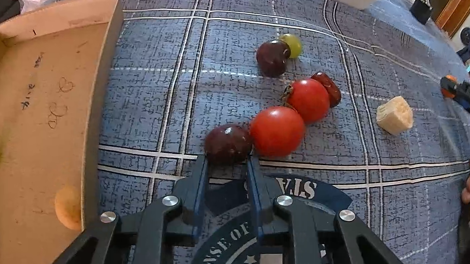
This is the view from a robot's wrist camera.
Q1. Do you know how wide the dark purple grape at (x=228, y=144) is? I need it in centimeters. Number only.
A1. 2.8

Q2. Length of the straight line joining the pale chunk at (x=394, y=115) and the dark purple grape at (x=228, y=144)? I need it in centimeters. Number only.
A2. 14.5

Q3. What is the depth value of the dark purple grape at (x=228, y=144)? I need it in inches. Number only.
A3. 4.6

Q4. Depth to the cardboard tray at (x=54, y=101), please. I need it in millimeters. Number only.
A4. 131

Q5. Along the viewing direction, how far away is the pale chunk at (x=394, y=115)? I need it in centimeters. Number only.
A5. 13.5

